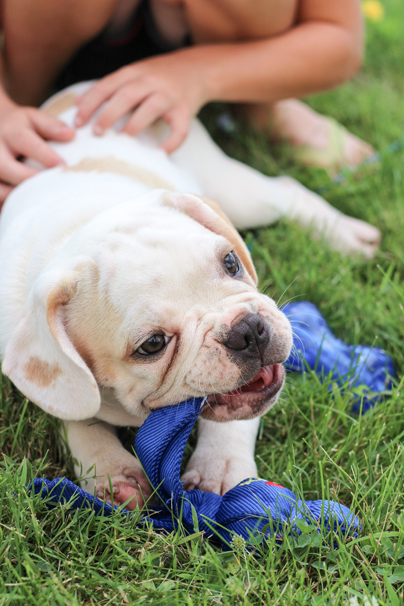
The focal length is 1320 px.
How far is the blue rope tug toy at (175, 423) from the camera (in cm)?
61.9
